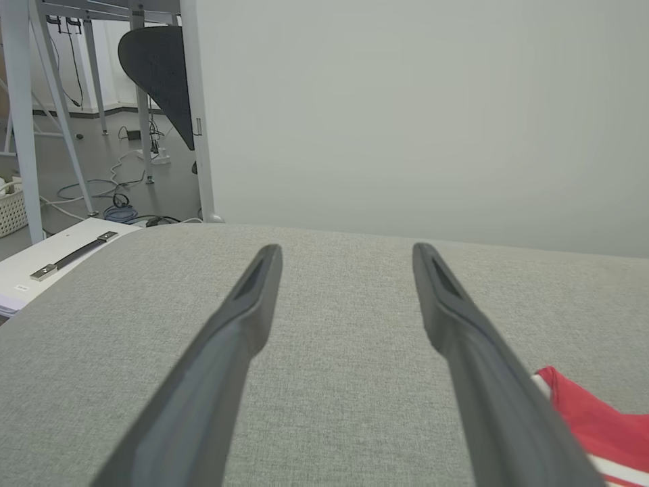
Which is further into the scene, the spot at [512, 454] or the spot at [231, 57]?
spot at [231, 57]
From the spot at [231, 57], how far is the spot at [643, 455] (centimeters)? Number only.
71.6
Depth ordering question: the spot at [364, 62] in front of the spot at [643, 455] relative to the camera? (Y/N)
N
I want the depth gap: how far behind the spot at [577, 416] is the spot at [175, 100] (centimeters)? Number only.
98.5
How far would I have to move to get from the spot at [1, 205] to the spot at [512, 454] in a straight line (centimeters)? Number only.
144.5
